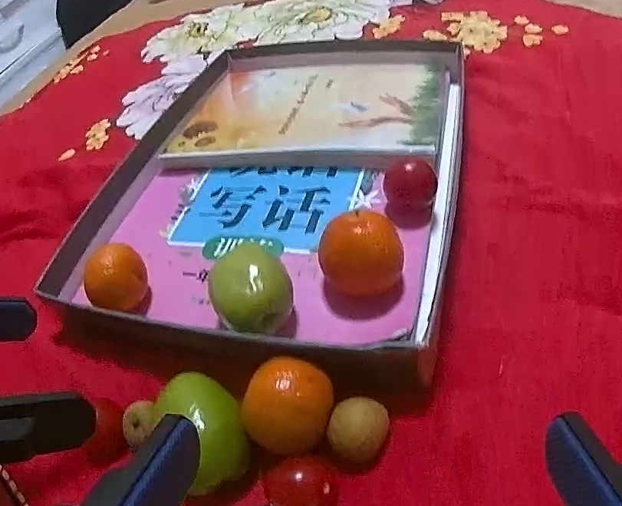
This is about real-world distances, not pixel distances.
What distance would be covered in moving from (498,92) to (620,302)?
0.203 metres

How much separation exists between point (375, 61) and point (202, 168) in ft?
0.590

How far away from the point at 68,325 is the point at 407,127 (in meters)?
0.254

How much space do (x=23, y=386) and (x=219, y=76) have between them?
1.040 ft

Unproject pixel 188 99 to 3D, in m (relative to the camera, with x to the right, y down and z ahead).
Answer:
(-0.108, -0.132, 0.384)

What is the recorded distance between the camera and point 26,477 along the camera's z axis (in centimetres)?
20.1

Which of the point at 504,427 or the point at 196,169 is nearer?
the point at 504,427

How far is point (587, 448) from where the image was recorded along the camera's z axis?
3.27 inches

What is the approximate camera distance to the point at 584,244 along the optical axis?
8.74 inches

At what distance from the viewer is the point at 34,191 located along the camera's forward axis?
1.252 feet

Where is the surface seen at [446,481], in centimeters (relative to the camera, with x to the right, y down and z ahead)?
(5.1, 8.8, 16.2)

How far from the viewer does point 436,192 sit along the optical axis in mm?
275

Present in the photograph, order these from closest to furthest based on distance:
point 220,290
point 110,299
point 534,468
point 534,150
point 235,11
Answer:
point 534,468 → point 220,290 → point 110,299 → point 534,150 → point 235,11

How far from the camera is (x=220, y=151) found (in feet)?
1.070

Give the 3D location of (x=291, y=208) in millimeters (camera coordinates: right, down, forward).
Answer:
(-12, -27, 288)

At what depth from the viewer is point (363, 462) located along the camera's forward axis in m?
0.180

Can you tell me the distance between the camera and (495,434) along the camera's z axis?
0.169 metres

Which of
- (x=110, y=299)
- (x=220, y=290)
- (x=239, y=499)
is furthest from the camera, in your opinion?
(x=110, y=299)

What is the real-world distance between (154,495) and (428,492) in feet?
0.381

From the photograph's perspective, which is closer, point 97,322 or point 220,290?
point 220,290

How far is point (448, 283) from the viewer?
22.6 centimetres

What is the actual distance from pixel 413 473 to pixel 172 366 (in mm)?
130
